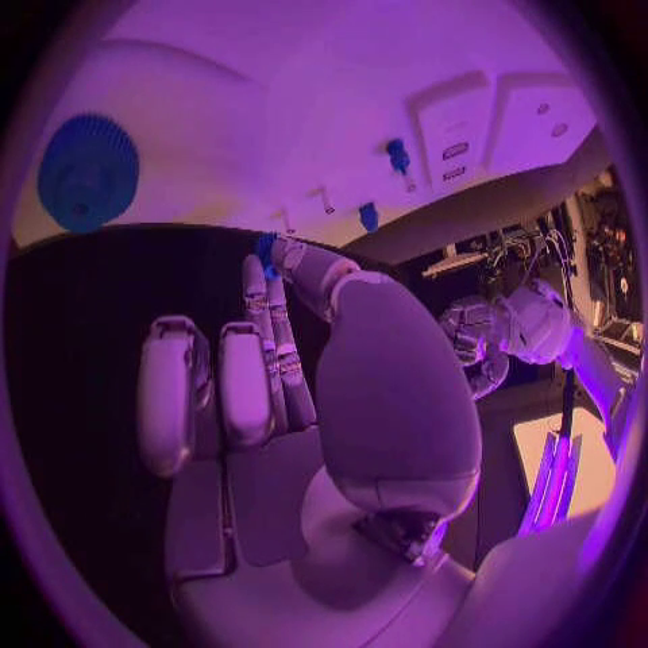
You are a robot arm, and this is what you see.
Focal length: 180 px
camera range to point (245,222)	15.2cm
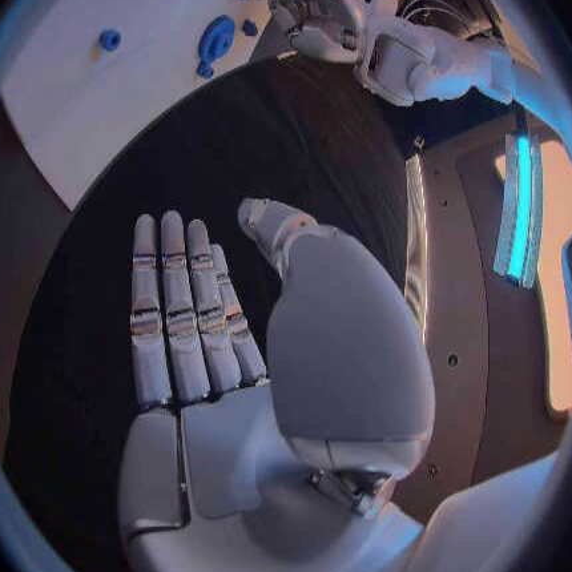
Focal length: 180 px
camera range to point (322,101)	95.4cm
